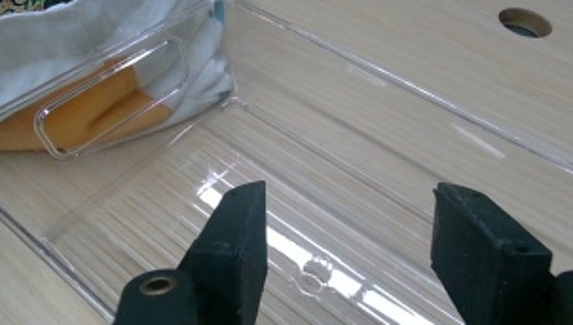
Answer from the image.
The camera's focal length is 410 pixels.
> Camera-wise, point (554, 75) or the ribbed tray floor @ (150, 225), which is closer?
the ribbed tray floor @ (150, 225)
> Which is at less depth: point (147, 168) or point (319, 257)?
point (319, 257)
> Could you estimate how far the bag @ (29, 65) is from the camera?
~0.198 meters
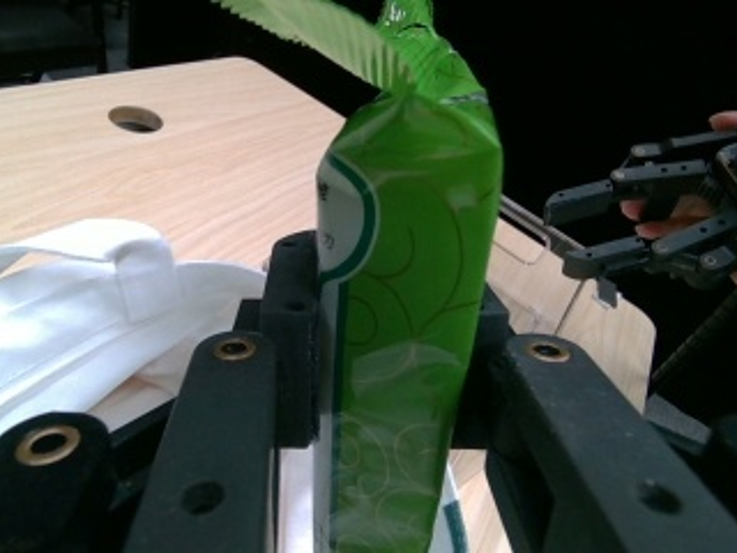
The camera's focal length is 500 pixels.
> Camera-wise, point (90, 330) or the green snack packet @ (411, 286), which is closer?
the green snack packet @ (411, 286)
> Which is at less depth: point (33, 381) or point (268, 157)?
point (33, 381)
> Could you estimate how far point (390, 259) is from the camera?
~0.071 meters
